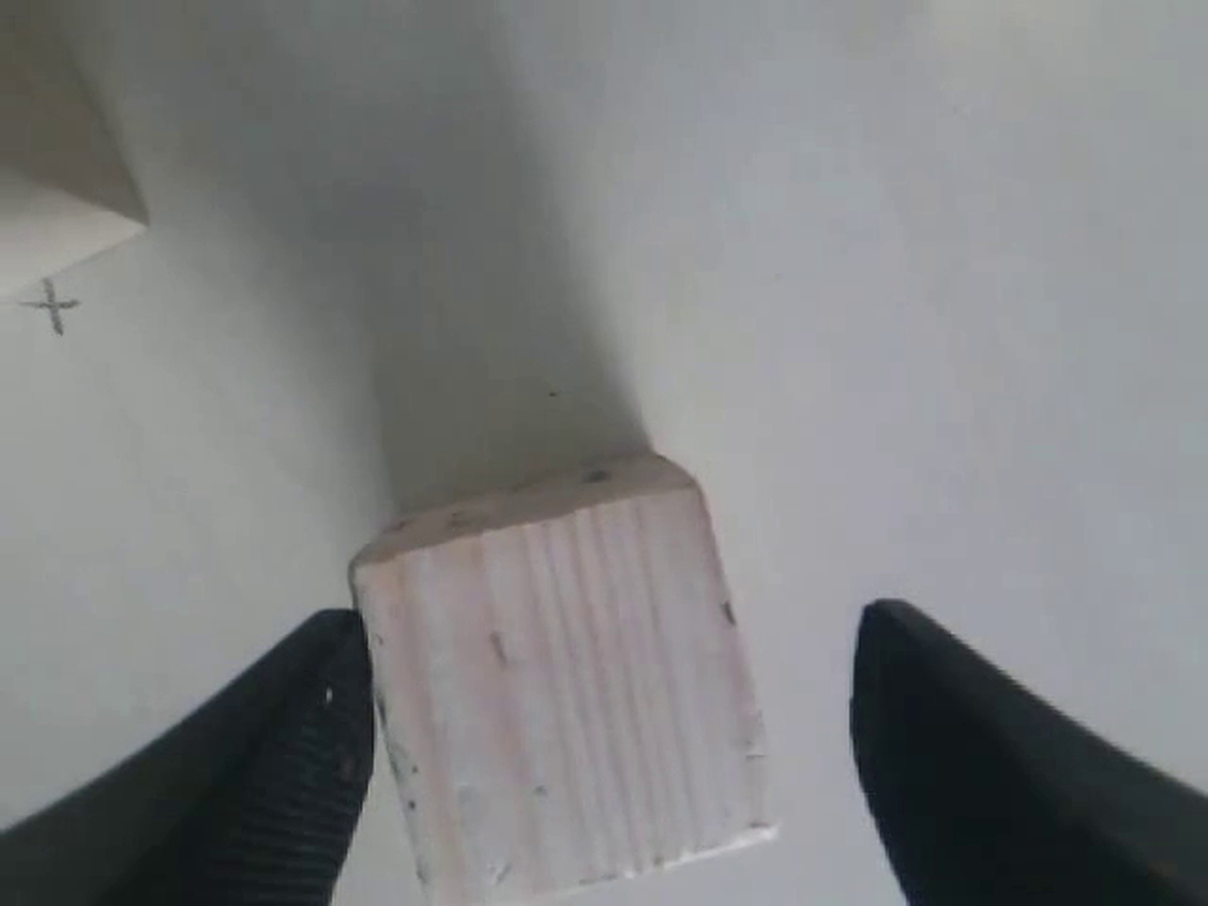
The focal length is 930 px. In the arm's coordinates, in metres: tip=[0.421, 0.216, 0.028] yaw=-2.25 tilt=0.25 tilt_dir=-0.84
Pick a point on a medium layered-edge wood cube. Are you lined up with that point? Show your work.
Medium layered-edge wood cube: pixel (565, 684)
Where the gripper would land: (612, 672)
Error right in the picture: about -0.006 m
Error up in the picture: about -0.002 m
Picture right, in the arm's axes = (cos(yaw), sin(yaw)) = (cos(-2.25), sin(-2.25)) = (-0.628, -0.778)
Picture up, in the arm's axes = (-sin(yaw), cos(yaw)) = (0.778, -0.628)
Move = error right * picture right + error up * picture up = -0.006 * (-0.628, -0.778) + (-0.002) * (0.778, -0.628) = (0.002, 0.006) m
Target = tip + move = (0.421, 0.216) + (0.002, 0.006) = (0.423, 0.222) m
Distance to move = sqrt(0.002^2 + 0.006^2) = 0.006 m
Lined up (within 0.02 m)? 0.006 < 0.02, so yes
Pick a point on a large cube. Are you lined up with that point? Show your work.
Large cube: pixel (59, 191)
Where the gripper would land: (612, 672)
Error right in the picture: about -0.077 m
Error up in the picture: about 0.061 m
Picture right, in the arm's axes = (cos(yaw), sin(yaw)) = (cos(-2.25), sin(-2.25)) = (-0.628, -0.778)
Picture up, in the arm's axes = (-sin(yaw), cos(yaw)) = (0.778, -0.628)
Move = error right * picture right + error up * picture up = -0.077 * (-0.628, -0.778) + 0.061 * (0.778, -0.628) = (0.096, 0.022) m
Target = tip + move = (0.421, 0.216) + (0.096, 0.022) = (0.517, 0.238) m
Distance to move = sqrt(0.096^2 + 0.022^2) = 0.098 m
Lined up (within 0.02 m)? 0.098 >= 0.02, so no
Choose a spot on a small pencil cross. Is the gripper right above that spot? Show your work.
Small pencil cross: pixel (55, 304)
Where the gripper would land: (612, 672)
Error right in the picture: about -0.094 m
Error up in the picture: about 0.045 m
Picture right, in the arm's axes = (cos(yaw), sin(yaw)) = (cos(-2.25), sin(-2.25)) = (-0.628, -0.778)
Picture up, in the arm's axes = (-sin(yaw), cos(yaw)) = (0.778, -0.628)
Move = error right * picture right + error up * picture up = -0.094 * (-0.628, -0.778) + 0.045 * (0.778, -0.628) = (0.094, 0.045) m
Target = tip + move = (0.421, 0.216) + (0.094, 0.045) = (0.515, 0.261) m
Distance to move = sqrt(0.094^2 + 0.045^2) = 0.104 m
Lined up (within 0.02 m)? 0.104 >= 0.02, so no
